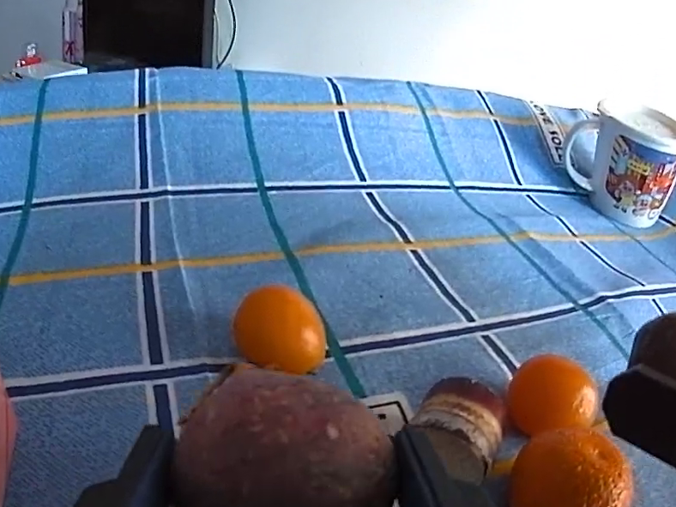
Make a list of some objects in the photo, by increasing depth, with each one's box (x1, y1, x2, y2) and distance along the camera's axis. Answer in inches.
- orange fruit: [506, 354, 599, 436], 7.2 in
- orange fruit: [232, 285, 326, 374], 8.1 in

